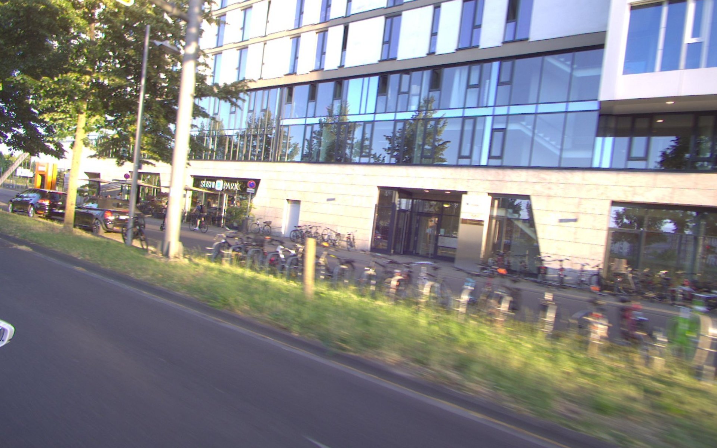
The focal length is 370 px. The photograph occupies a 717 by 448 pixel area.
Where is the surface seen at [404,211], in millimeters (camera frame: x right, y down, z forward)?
(2655, -682, 21242)

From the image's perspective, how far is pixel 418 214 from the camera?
72.6 feet

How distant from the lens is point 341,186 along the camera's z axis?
22.2 m

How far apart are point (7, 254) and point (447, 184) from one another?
1650 centimetres

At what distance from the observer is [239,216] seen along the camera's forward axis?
2467cm

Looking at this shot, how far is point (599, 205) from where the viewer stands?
15.3 m

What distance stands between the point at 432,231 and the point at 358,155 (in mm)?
7330

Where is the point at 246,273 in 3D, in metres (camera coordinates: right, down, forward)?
(-2.75, 1.18, 9.03)

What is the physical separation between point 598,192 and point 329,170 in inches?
554

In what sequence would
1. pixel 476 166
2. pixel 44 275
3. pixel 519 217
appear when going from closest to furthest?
1. pixel 44 275
2. pixel 519 217
3. pixel 476 166

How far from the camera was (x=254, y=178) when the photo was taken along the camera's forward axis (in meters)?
26.3

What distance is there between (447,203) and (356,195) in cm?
531

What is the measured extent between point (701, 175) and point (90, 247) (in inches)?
793

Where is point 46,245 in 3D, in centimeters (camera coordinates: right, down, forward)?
(-814, 55, 966)

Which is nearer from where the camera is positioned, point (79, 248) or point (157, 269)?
point (157, 269)

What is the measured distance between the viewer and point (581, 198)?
51.3 feet

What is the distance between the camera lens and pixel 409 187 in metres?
19.8

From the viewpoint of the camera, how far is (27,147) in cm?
1781

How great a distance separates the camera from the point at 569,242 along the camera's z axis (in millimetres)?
15727

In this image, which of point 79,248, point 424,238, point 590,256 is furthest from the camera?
point 424,238

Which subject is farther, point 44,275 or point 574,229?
point 574,229

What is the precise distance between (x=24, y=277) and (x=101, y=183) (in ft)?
109

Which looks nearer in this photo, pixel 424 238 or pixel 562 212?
pixel 562 212
